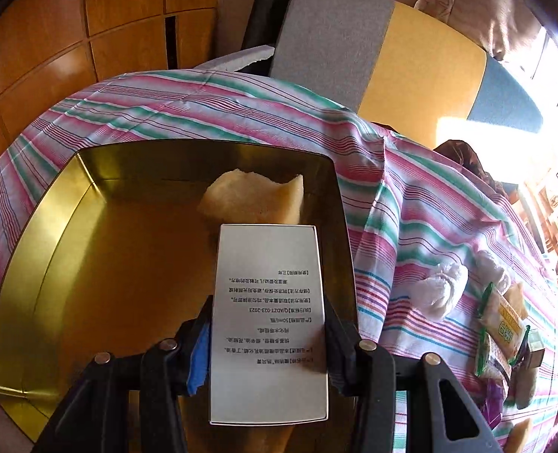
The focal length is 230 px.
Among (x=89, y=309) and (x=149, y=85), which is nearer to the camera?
(x=89, y=309)

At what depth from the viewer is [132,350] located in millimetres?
130

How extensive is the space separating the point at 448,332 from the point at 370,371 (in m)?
0.187

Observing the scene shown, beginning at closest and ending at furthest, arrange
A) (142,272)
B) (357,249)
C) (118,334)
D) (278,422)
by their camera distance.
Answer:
(278,422) < (118,334) < (142,272) < (357,249)

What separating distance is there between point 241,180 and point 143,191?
0.120 meters

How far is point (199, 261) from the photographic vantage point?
181 millimetres

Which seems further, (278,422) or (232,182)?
(232,182)

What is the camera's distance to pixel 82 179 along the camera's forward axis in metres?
0.191

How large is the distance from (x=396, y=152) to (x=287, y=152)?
20.5cm

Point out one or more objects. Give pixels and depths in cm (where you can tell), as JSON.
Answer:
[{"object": "white printed box", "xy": [268, 325], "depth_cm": 9.2}, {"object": "gold metal tray", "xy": [47, 261]}, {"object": "yellow sponge", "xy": [253, 200], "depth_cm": 16.3}]

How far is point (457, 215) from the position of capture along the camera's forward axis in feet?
0.892

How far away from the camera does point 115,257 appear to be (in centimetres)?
17.0

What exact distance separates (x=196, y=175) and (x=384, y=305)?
0.215 metres

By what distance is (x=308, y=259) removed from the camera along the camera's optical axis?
0.111 metres

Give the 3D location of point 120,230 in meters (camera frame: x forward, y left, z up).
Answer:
(0.185, 0.153, -0.002)

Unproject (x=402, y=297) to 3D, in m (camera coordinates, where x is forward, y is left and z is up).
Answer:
(0.183, -0.114, -0.064)

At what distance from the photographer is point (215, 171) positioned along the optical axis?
0.217m

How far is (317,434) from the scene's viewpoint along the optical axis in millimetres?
109
